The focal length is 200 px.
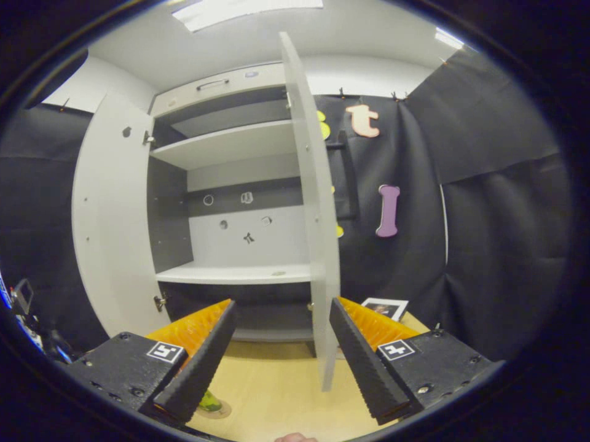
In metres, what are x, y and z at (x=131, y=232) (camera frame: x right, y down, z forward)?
(-0.445, 0.032, 0.403)

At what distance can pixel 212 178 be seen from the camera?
0.738 m

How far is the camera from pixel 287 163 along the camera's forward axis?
0.719 meters

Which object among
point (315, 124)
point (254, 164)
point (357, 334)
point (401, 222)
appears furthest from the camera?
point (401, 222)

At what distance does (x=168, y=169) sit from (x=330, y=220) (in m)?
0.678

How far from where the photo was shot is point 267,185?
0.731 m

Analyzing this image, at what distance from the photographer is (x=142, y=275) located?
16.75 inches

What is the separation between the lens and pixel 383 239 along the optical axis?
907 mm

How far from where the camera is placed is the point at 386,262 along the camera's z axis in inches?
35.97

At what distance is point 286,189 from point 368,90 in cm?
97.4

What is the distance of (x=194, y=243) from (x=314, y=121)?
76.4cm

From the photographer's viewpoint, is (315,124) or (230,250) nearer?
(315,124)

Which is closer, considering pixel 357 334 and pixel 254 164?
pixel 357 334

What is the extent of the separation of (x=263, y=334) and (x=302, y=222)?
0.464m

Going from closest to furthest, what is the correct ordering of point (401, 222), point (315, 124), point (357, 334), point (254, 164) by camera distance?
point (357, 334) < point (315, 124) < point (254, 164) < point (401, 222)

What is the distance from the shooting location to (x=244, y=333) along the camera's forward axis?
50.1 cm

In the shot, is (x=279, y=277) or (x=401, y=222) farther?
(x=401, y=222)

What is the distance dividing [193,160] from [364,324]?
0.753 metres

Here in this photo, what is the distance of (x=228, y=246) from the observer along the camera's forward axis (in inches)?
29.71

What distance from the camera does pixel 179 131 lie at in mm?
607

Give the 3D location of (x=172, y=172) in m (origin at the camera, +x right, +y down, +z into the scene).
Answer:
(-0.460, -0.213, 0.623)

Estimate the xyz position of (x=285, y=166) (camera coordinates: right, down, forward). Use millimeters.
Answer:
(-33, -234, 721)

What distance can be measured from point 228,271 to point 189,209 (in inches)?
15.22
